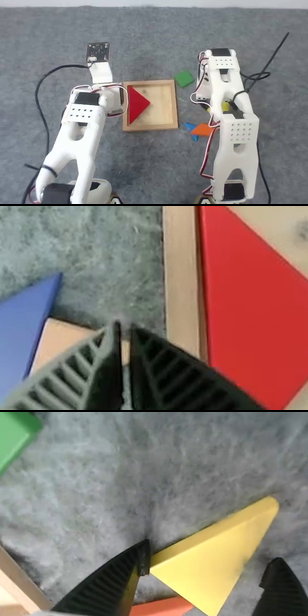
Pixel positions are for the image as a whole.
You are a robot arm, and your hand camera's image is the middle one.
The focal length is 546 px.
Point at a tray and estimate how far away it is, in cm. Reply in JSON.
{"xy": [179, 282], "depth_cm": 16.0}
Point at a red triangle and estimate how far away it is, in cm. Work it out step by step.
Pixel: (257, 307)
Endpoints: (207, 337), (280, 256)
Apparent span = sqrt((280 - 207)^2 + (337 - 256)^2) = 109 px
Actual span ≈ 3.2 cm
Depth = focal length * actual span / apparent span = 546 * 3.2 / 109 = 16.0 cm
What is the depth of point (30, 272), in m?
0.163
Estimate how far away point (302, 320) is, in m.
0.160
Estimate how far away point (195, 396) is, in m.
0.105
